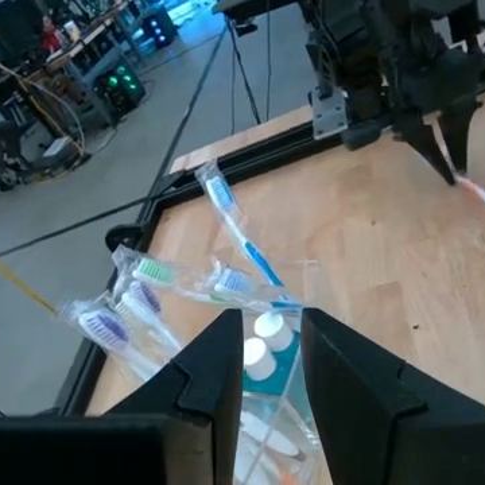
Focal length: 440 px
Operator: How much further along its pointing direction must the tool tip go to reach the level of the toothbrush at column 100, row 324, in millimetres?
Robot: 147
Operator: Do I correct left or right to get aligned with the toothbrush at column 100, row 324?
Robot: left
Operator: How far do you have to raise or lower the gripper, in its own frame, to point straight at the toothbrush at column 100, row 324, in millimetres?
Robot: down 85
